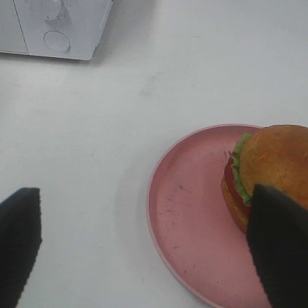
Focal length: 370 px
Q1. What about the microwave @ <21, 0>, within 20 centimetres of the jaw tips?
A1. No.

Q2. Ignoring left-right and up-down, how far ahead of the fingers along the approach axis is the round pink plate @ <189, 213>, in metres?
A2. 0.221 metres.

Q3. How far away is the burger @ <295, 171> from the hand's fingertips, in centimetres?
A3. 22.4 centimetres.

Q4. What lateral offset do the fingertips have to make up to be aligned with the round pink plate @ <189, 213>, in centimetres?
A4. Right by 5.1 centimetres.

